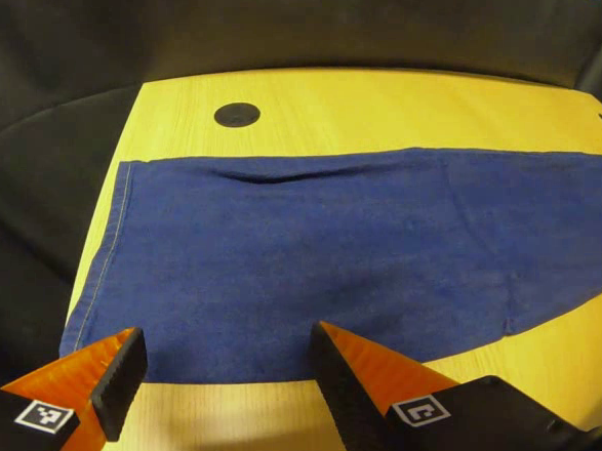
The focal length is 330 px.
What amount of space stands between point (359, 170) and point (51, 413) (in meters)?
0.24

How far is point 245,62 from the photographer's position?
1.168 feet

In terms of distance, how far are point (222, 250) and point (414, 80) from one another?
1.287 ft

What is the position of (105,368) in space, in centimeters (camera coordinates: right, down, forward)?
(-6.5, 6.0, 9.1)

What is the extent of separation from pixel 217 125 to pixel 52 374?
270 millimetres

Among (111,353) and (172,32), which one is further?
(172,32)

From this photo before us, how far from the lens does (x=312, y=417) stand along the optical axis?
0.440 feet

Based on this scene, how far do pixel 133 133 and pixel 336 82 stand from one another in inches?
9.89

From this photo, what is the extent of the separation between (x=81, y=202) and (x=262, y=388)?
0.43m

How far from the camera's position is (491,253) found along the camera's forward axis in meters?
0.21

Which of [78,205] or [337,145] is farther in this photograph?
[78,205]

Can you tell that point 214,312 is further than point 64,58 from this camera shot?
No

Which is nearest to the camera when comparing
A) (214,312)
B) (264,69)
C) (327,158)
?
(214,312)

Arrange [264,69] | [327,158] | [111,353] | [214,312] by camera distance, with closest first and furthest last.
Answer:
[111,353], [214,312], [327,158], [264,69]

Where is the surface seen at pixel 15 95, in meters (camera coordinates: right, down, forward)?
(-0.321, -0.171, 0.243)

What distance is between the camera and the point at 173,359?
0.14 m

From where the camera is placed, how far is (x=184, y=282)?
168mm

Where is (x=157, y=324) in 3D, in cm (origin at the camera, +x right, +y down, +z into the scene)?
(-7.1, 5.9, 15.0)

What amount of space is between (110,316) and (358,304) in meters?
0.13

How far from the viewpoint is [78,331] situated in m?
0.13

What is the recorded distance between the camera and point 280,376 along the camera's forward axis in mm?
147

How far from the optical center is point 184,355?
144 mm

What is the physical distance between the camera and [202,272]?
0.574ft
